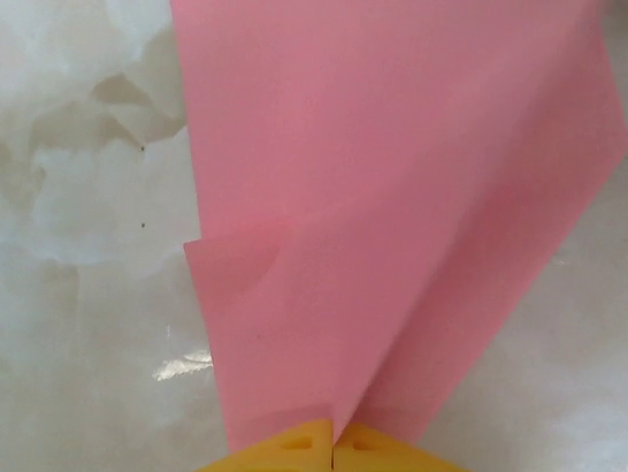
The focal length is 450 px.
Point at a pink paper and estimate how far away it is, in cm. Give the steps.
Location: (396, 206)
Edge pixels: (200, 224), (587, 203)
Span in pixels = sqrt((587 - 200)**2 + (224 - 203)**2) = 388 px
Real span ~ 8.6 cm
Distance from the camera = focal length * real span / span in pixels = 450 * 8.6 / 388 = 10.0 cm
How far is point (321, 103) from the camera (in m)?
0.10
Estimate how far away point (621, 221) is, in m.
0.09
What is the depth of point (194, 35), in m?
0.11
